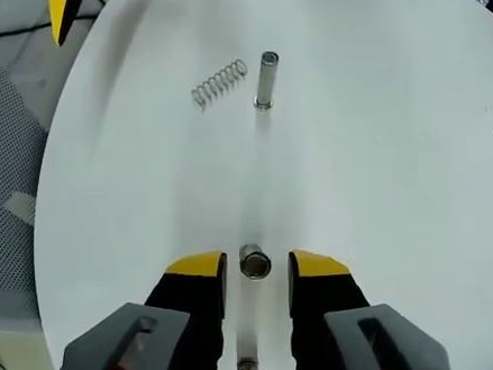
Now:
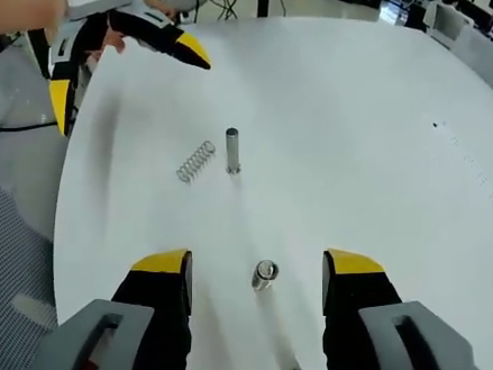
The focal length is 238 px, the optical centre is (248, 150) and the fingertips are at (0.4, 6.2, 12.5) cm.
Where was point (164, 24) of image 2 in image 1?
out of view
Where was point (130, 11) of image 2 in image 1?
out of view
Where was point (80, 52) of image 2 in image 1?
out of view
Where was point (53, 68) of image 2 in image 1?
out of view
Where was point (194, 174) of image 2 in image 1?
[213, 98]
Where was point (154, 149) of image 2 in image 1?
[175, 57]
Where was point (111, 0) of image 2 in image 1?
out of view
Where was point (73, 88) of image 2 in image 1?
out of view
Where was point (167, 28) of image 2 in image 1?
out of view
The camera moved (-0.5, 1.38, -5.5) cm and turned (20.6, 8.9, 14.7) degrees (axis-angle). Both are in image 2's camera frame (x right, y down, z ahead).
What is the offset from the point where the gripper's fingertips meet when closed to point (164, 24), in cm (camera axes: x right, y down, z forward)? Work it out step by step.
Same point in image 1: out of view, so can't triangulate
Depth: about 21.6 cm
Right of the camera: about -8.9 cm
Down from the camera: about -13.3 cm
From the fingertips = (right, down, depth) - fingertips = (-8.9, -13.3, 21.6) - (0.4, 6.2, 12.5) = (-9.3, -19.5, 9.1) cm
Between the fingers? no
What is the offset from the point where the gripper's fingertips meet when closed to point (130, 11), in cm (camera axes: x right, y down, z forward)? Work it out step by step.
Same point in image 1: out of view, so can't triangulate
Depth: about 19.7 cm
Right of the camera: about -12.4 cm
Down from the camera: about -14.5 cm
From the fingertips = (right, down, depth) - fingertips = (-12.4, -14.5, 19.7) - (0.4, 6.2, 12.5) = (-12.8, -20.7, 7.2) cm
Between the fingers? no
